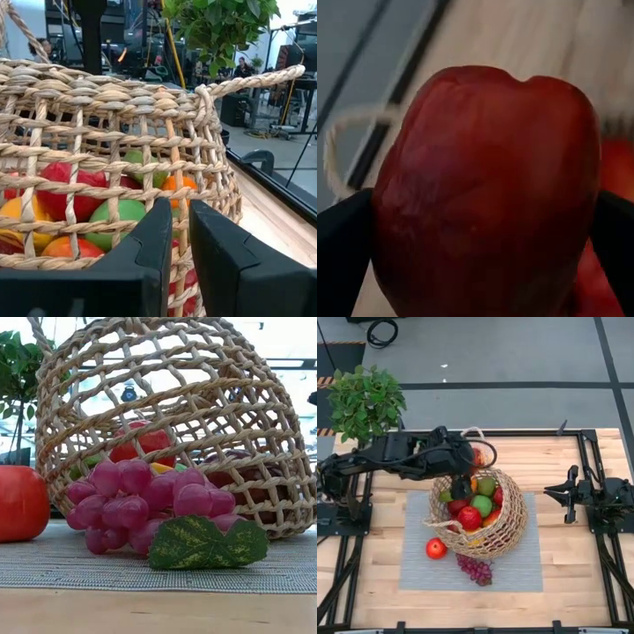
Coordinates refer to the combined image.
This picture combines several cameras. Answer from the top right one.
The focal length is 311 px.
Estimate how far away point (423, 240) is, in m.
0.082
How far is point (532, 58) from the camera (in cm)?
53.5
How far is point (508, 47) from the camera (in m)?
0.557
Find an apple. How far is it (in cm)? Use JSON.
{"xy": [482, 191], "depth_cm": 7.7}
